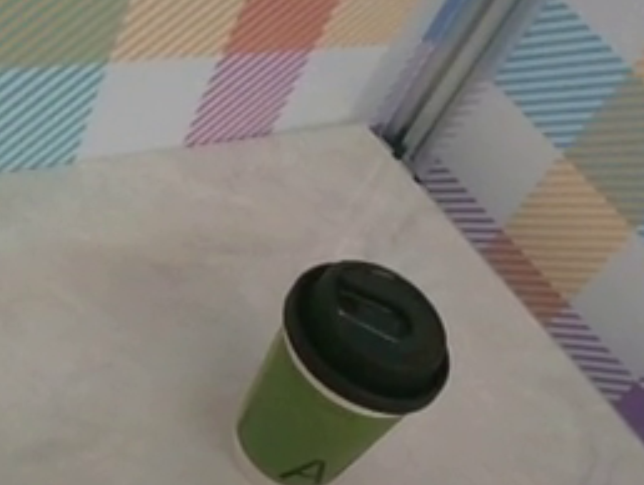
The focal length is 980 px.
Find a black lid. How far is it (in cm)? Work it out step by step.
Location: (368, 333)
Endpoints: (293, 285), (441, 383)
Size in the image = sqrt((441 - 293)**2 + (383 - 285)**2) = 178 px
Physical size ~ 8.6 cm
Distance = focal length * physical size / size in the image = 980 * 8.6 / 178 = 47.3 cm
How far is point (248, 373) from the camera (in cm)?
58.3
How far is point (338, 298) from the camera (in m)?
0.47
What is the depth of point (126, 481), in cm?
49.6
